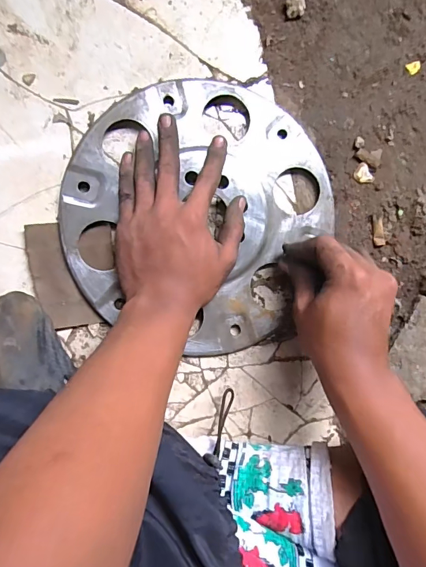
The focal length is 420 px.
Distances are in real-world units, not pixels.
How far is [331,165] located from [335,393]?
0.234m

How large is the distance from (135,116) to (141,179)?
6.5 cm

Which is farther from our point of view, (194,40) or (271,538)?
(194,40)

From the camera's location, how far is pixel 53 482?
18.0 cm

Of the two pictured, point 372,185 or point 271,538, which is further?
point 372,185

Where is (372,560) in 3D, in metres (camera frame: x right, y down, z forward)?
(0.114, 0.199, 0.298)

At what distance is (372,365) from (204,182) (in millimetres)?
212

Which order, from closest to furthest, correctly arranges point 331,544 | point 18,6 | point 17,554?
1. point 17,554
2. point 331,544
3. point 18,6

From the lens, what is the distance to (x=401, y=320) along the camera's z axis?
428 millimetres

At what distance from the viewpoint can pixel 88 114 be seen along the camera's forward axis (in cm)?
39.6

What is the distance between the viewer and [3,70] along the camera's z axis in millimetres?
385

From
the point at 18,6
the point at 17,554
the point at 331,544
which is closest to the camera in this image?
the point at 17,554

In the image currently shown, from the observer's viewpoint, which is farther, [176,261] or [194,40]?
[194,40]

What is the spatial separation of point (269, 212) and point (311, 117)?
110mm

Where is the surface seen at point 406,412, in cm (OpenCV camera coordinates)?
(14.2, 9.5, 30.5)

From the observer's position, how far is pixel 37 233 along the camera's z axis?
15.44 inches

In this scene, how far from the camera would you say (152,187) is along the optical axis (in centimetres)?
37.9

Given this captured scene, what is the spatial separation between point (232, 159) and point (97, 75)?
0.496 feet

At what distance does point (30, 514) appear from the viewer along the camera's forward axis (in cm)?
16.7

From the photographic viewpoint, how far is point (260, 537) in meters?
0.332

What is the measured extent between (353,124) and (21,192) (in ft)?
1.111

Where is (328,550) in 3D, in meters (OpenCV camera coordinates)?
(0.089, 0.207, 0.322)

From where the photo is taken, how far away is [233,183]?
0.403 metres
